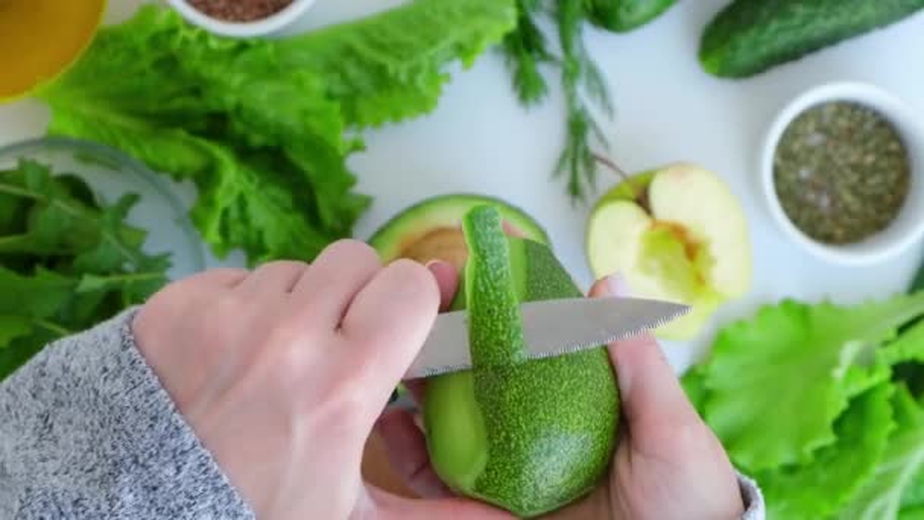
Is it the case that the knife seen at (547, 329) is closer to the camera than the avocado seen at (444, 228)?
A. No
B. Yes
B.
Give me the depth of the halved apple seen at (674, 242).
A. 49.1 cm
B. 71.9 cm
B.
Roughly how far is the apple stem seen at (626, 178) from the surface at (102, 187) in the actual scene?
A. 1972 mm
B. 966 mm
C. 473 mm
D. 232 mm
D.
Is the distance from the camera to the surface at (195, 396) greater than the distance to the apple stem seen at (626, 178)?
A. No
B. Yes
A.
